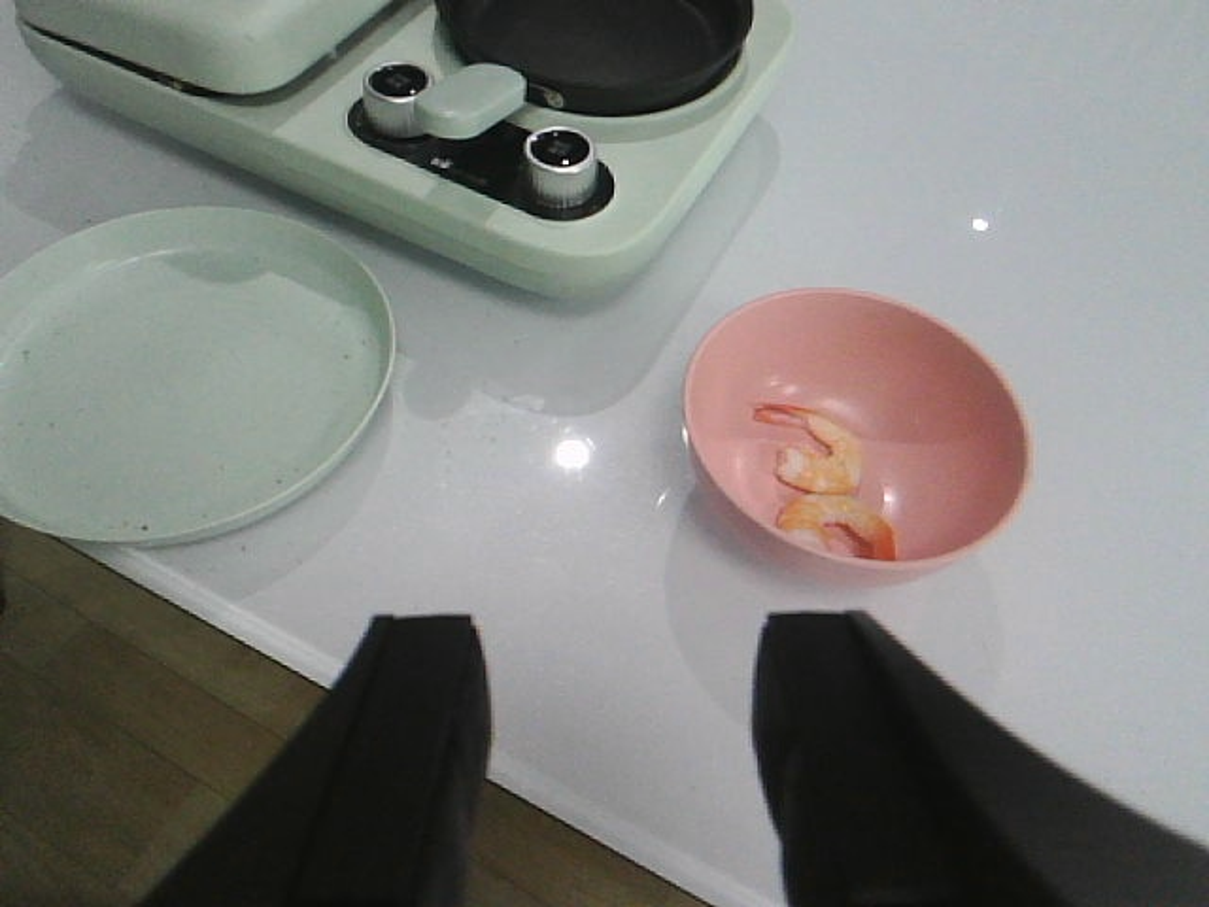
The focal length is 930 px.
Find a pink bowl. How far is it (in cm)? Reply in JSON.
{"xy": [858, 358], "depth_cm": 41.0}
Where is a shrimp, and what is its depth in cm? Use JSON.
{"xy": [824, 467], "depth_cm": 40.2}
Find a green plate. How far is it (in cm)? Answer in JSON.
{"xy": [199, 354], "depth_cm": 42.3}
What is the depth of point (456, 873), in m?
0.094
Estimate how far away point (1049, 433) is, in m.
0.439
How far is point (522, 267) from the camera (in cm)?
41.4
